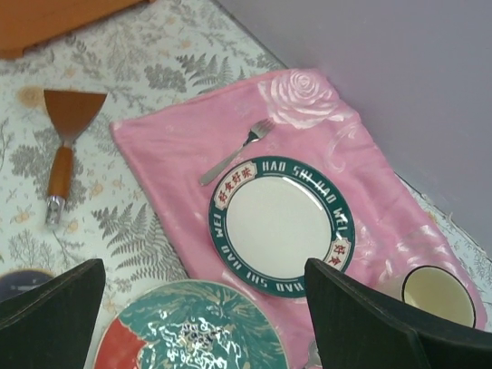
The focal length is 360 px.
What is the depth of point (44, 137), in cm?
48.5
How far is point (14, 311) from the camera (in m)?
0.089
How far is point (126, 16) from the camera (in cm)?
59.6
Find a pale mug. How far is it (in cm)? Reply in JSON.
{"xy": [430, 289], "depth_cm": 40.2}
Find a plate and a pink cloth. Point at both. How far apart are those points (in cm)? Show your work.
Plate: pixel (191, 362), depth ≈ 39.8 cm
Pink cloth: pixel (168, 147), depth ≈ 50.0 cm
Gap in the image plane ≈ 26.4 cm
Depth gap = 50.0 - 39.8 = 10.2 cm
Distance = √(gap in the image plane² + depth gap²) = √(26.4² + 10.2²) = 28.3 cm
